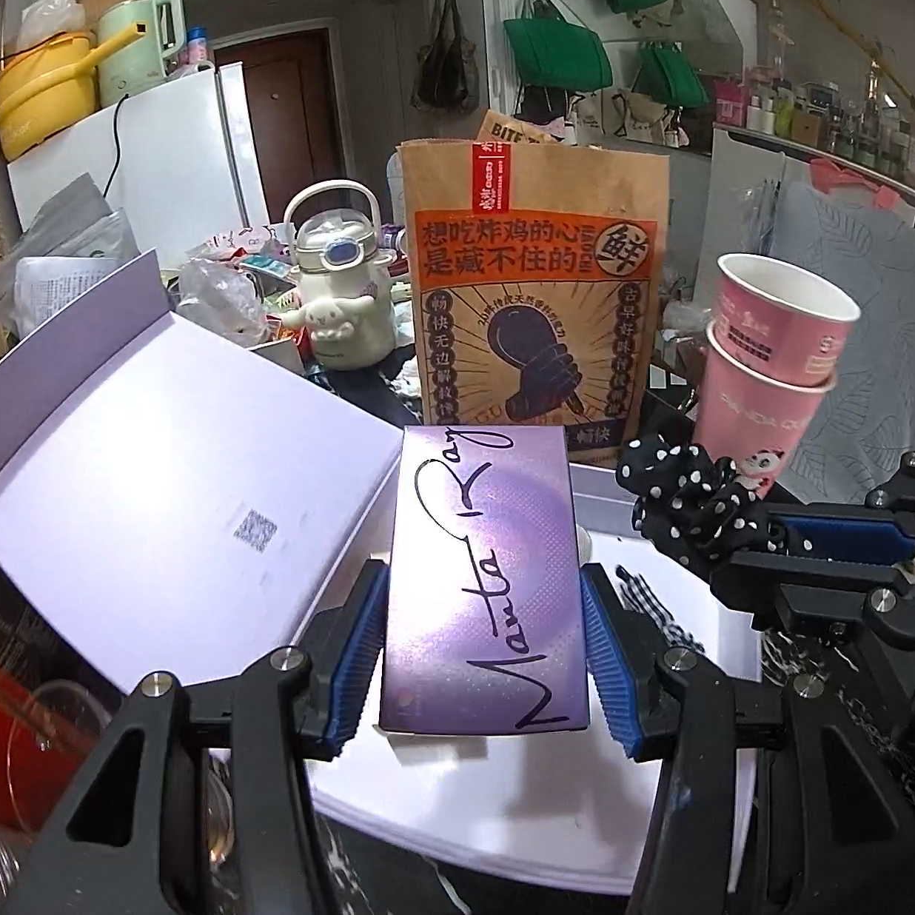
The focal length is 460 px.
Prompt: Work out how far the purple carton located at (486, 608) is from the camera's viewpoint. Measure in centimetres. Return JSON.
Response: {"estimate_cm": 10.6}

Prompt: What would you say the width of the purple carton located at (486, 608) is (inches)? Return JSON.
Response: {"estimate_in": 1.9}

